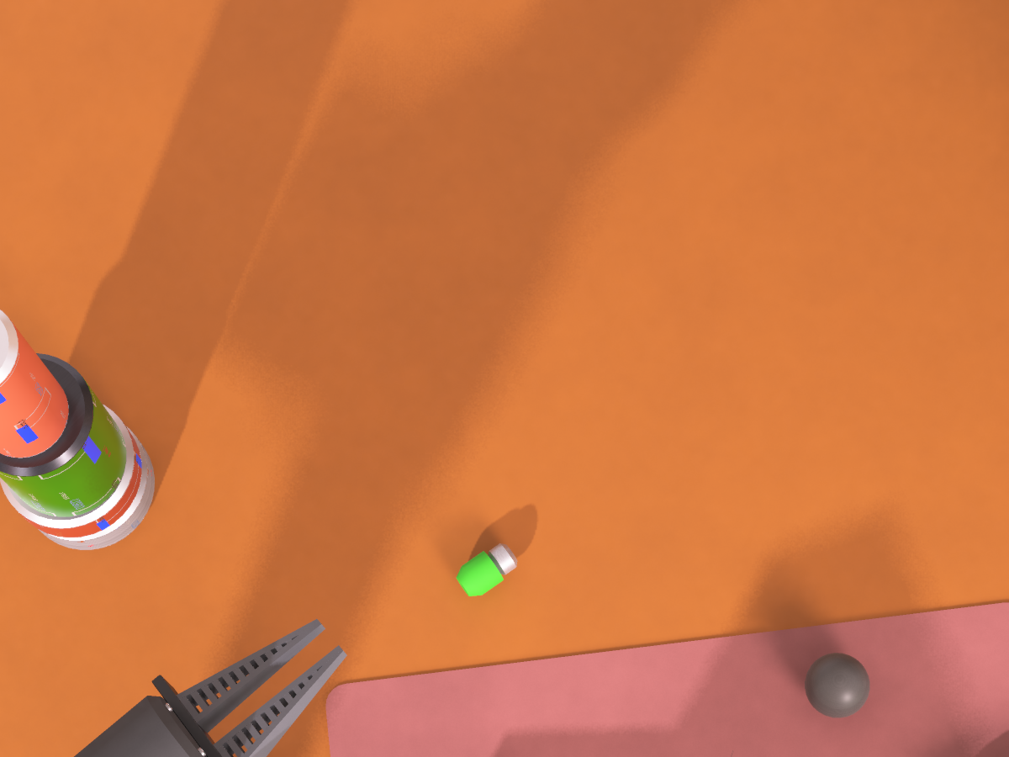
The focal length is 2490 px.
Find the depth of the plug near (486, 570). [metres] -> 1.56m
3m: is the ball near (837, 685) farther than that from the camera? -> no
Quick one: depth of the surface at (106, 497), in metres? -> 1.52m
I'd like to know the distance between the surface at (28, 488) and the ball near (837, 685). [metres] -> 0.50m
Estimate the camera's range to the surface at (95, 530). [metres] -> 1.55m
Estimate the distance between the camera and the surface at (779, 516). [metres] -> 1.58m
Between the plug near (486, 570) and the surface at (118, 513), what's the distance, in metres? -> 0.23m
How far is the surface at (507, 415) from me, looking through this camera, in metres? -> 1.61m
